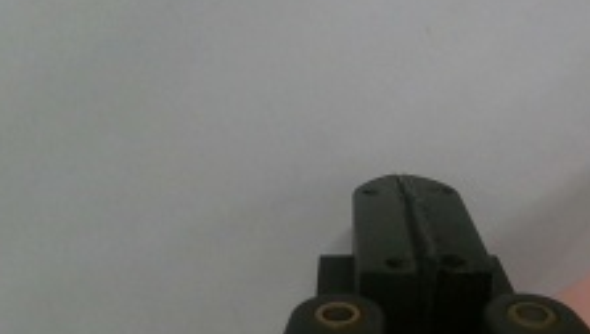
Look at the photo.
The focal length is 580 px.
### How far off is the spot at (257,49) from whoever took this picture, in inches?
5

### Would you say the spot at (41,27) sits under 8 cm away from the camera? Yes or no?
No.

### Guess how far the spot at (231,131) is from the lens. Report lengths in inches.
5

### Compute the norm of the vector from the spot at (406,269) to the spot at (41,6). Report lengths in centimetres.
10

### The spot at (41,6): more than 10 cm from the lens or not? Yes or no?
Yes.

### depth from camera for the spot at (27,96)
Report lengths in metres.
0.13

